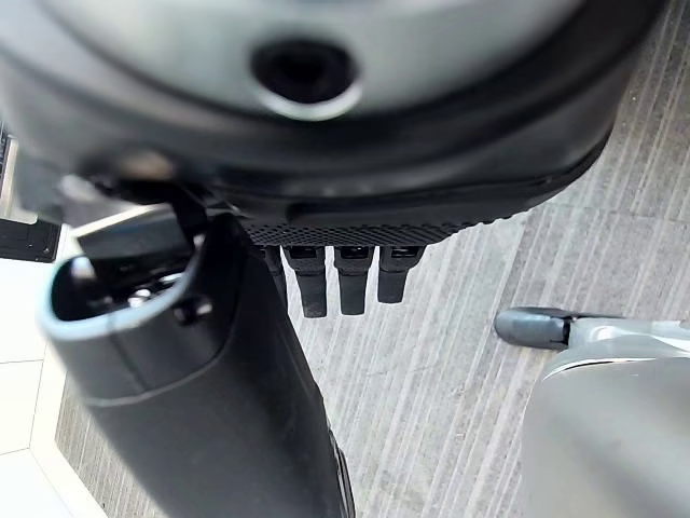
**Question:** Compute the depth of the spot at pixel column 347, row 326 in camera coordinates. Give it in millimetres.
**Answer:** 741

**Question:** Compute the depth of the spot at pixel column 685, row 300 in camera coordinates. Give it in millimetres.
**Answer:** 483

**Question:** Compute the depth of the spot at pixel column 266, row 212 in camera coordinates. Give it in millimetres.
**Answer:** 71

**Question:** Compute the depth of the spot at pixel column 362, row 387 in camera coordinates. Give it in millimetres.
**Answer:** 724

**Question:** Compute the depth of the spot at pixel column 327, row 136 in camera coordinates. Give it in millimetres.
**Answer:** 50

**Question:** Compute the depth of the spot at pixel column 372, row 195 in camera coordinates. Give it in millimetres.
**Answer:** 66

